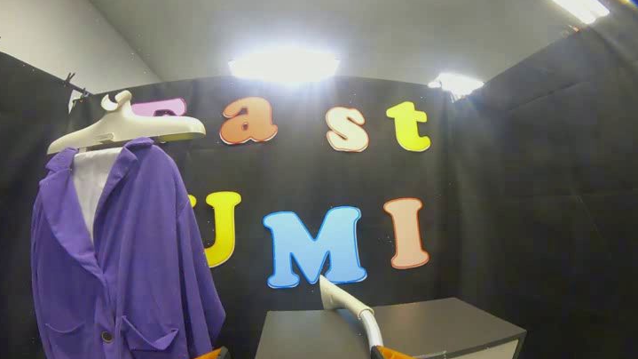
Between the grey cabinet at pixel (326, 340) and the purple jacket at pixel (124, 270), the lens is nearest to the purple jacket.
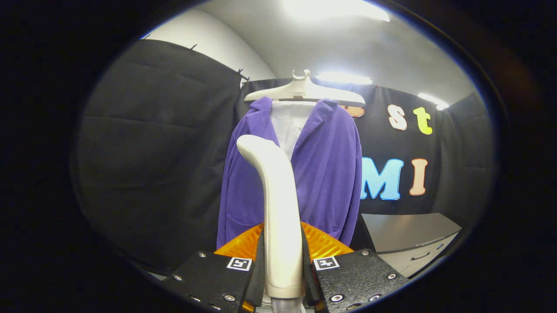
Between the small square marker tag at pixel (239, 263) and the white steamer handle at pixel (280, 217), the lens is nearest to the small square marker tag.
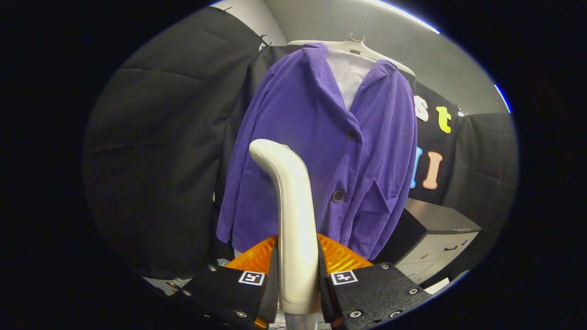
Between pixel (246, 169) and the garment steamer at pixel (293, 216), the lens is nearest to the garment steamer at pixel (293, 216).
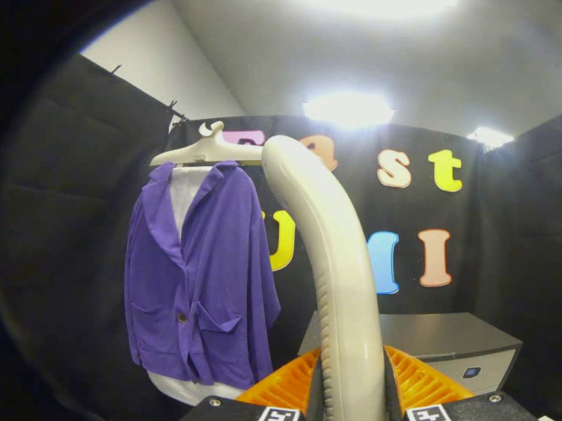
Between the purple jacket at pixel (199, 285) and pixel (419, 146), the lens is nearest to the purple jacket at pixel (199, 285).
